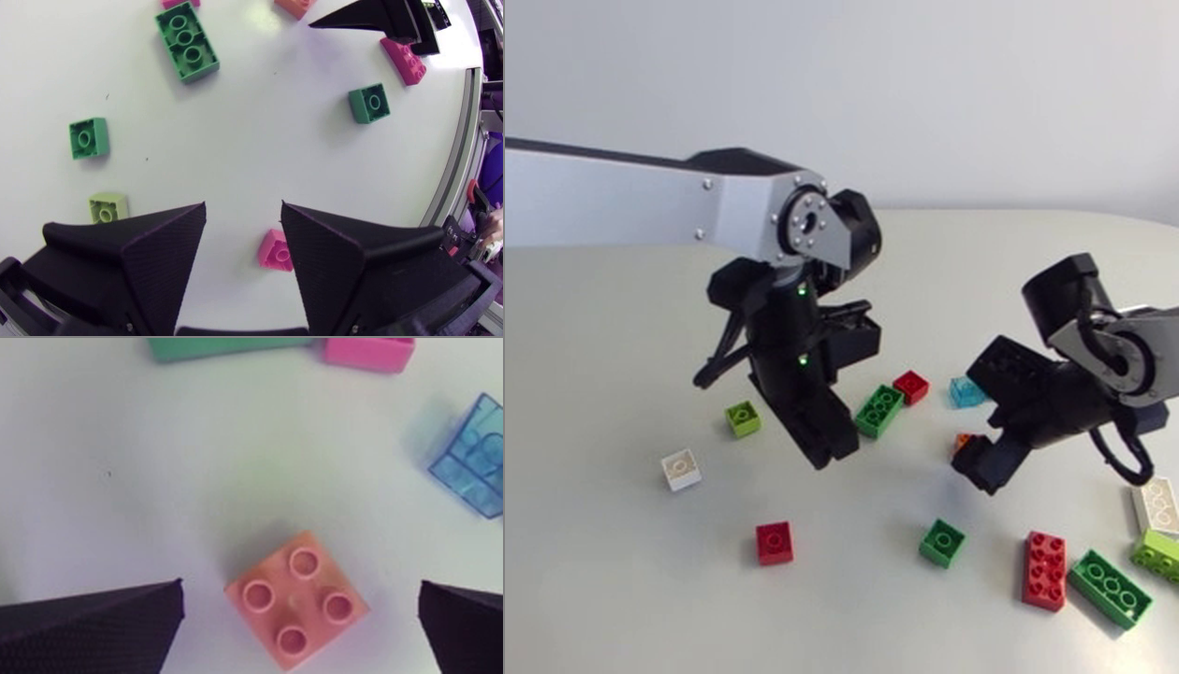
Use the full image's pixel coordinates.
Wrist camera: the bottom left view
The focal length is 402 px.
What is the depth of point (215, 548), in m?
0.13
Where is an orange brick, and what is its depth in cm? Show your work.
Pixel: (297, 601)
Opposite edges: (264, 557), (329, 643)
Apparent span = √((329 - 264)² + (643 - 557)²) = 108 px
True span ≈ 3.0 cm
Depth = focal length × true span / apparent span = 402 × 3.0 / 108 = 11.2 cm
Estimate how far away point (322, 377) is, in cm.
15.3
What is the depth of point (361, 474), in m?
0.14
